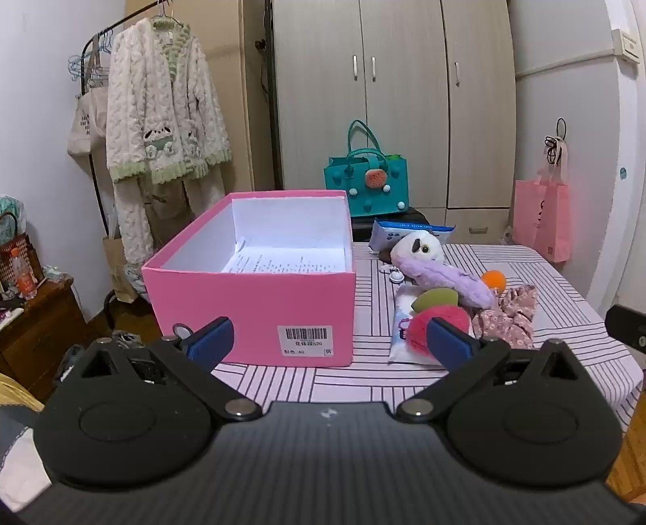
Operator: Checking: how far is the purple plush at 451,282 from my camera right now? Roughly is fine. Answer in a sentence.
Robot: In camera coordinates, the purple plush at 451,282 has a depth of 32 centimetres.
Operator: When you look at this picture and think about how far things are from the camera, which would you say is nearer, the blue-and-white packet at 387,234 or the surface at 355,170? Answer in a sentence.
Robot: Comparing the blue-and-white packet at 387,234 and the surface at 355,170, the smaller distance from the camera belongs to the blue-and-white packet at 387,234.
Operator: Which is at less depth: the orange ball at 494,280 or the white tissue pack at 403,347? Answer in a sentence.
Robot: Of the orange ball at 494,280 and the white tissue pack at 403,347, the shallower in depth is the white tissue pack.
Operator: I need to know: is the fluffy robe at 161,120 over 40 centimetres from the camera?
Robot: yes
Operator: camera to the open pink box at 250,306 distance pls
Roughly is fine. Answer in a sentence.
Robot: The scene depth at the open pink box at 250,306 is 26 centimetres.
